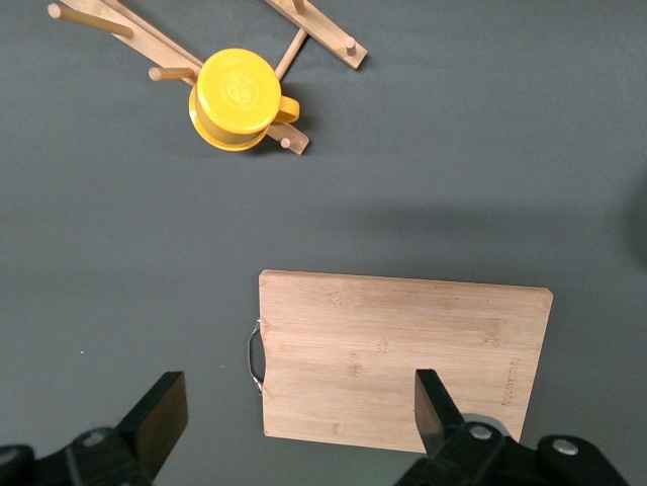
Between the spot at pixel (x=126, y=373) and the spot at pixel (x=584, y=28), which is further from where the shot was taken?
The spot at pixel (x=126, y=373) is the farther one.

the depth at the spot at pixel (x=392, y=115)?
40.2 cm or so.

Tell me the distance from the viewpoint to the spot at pixel (x=571, y=349).
Maybe 45.8 cm.

Estimate how far the spot at pixel (x=392, y=115) lies from the spot at pixel (x=121, y=287) in the physical scene.
Best guess: 38.8 cm.

For this image, determine the depth of the spot at pixel (x=121, y=287).
Estimated at 49.5 cm.

